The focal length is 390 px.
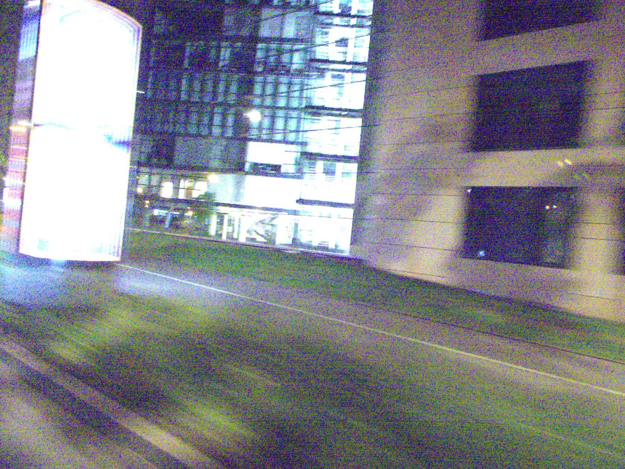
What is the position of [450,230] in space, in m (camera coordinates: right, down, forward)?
(4.50, -0.13, 12.35)

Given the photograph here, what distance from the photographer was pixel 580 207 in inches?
406

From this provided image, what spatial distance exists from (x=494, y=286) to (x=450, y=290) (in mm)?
1933

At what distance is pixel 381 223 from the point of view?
13.8m

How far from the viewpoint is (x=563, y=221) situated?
10953 millimetres

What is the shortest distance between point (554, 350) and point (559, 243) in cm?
595

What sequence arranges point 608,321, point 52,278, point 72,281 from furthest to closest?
point 608,321 → point 52,278 → point 72,281

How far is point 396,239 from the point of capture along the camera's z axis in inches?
527

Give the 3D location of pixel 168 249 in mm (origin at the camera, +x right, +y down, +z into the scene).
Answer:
(-4877, 505, 13345)

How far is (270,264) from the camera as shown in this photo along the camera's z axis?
11.1 m

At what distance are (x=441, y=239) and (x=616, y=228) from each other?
15.3 ft

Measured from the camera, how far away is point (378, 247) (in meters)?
13.8

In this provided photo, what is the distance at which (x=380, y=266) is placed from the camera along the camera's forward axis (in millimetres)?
13690

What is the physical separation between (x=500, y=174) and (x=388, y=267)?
15.3 ft

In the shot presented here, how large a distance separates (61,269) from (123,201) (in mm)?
1332

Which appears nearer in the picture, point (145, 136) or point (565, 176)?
point (565, 176)

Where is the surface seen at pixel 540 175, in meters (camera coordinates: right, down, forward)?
(6.65, -1.65, 10.95)

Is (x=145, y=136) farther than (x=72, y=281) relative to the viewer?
Yes

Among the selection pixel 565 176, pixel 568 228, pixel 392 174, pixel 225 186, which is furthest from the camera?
pixel 225 186

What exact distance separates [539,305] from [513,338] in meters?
4.27

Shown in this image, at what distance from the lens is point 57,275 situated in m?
5.50

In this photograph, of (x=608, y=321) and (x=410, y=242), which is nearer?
(x=608, y=321)

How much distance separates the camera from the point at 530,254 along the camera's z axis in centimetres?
1097
